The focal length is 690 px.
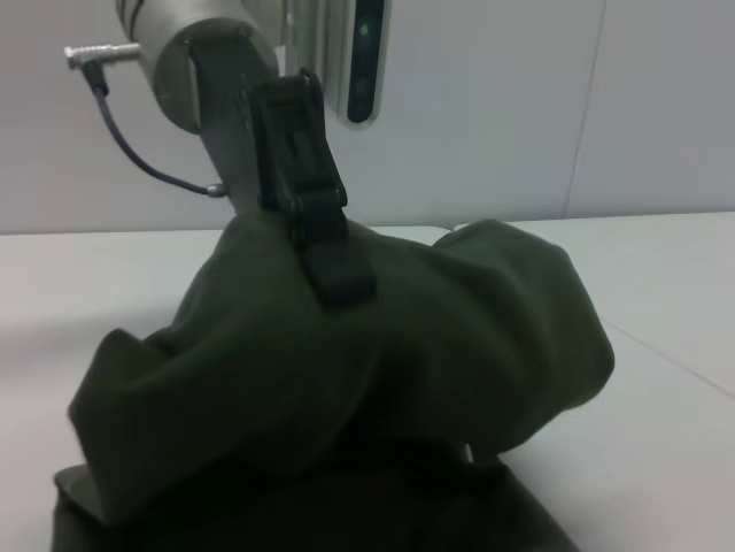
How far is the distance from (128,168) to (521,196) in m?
0.502

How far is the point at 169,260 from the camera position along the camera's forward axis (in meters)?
0.684

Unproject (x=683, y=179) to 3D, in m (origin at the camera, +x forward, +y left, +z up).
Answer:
(1.036, -0.457, 0.144)

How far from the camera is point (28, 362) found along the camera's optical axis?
1.559 feet

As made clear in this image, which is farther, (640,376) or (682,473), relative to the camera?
(640,376)

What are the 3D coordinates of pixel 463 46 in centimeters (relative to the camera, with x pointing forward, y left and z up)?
(82.7, -10.5, 27.3)

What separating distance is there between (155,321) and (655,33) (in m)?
0.742

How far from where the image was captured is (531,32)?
85.3 centimetres

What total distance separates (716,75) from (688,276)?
0.379 metres

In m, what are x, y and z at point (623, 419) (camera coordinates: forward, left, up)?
(0.462, -0.164, -0.093)

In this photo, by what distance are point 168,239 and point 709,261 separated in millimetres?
617

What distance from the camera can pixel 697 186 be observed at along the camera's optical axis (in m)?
1.050

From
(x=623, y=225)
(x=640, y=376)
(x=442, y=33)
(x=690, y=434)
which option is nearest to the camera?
(x=690, y=434)

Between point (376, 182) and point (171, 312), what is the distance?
35.6 cm

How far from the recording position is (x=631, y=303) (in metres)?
0.672

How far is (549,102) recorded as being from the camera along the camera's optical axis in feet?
2.957

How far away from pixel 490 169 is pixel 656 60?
270 mm

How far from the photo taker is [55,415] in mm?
418

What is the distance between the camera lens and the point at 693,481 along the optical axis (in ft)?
1.316

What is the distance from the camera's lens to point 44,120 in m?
0.690

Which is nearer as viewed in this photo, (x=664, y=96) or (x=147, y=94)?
(x=147, y=94)

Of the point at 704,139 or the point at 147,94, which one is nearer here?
the point at 147,94

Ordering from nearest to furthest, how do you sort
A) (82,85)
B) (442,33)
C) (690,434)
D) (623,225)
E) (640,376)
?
1. (690,434)
2. (640,376)
3. (82,85)
4. (442,33)
5. (623,225)
